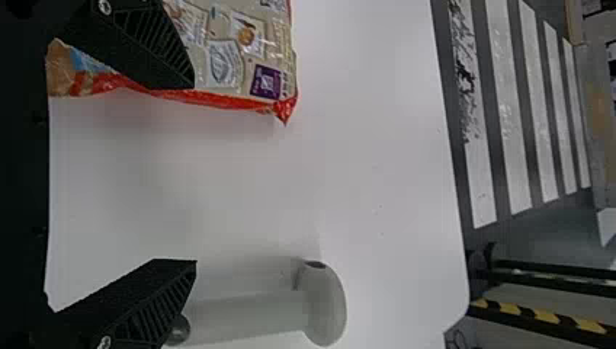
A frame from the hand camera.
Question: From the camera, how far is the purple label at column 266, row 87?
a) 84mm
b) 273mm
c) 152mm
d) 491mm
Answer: b

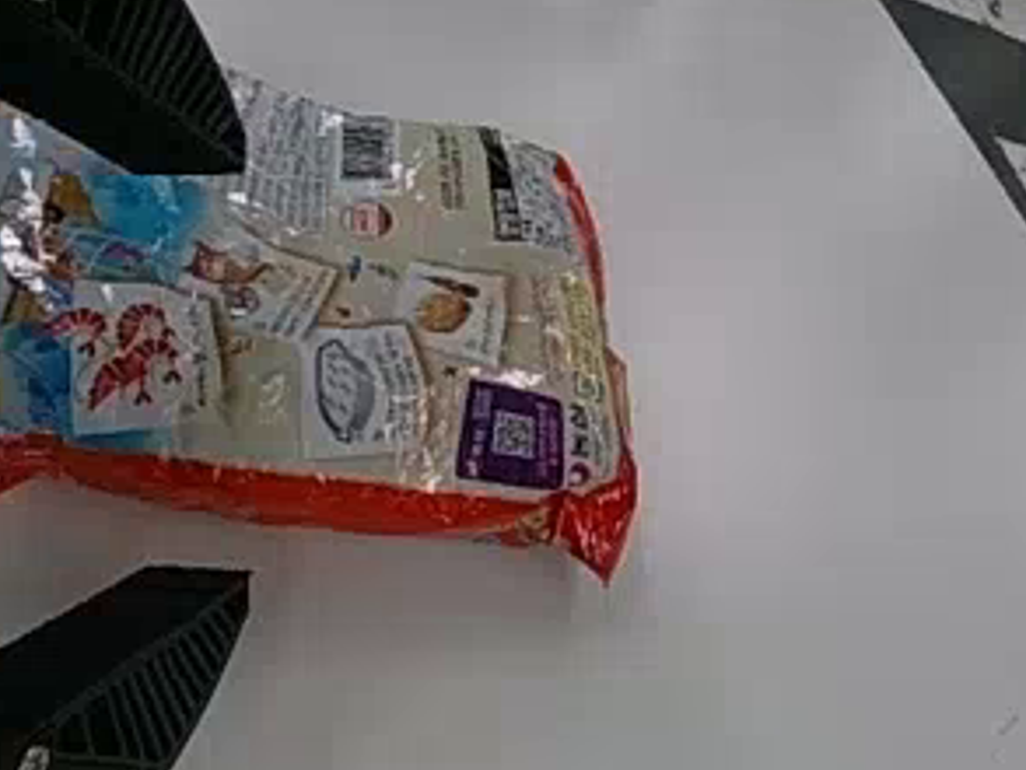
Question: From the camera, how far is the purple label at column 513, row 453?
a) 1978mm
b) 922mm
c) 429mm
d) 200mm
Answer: d

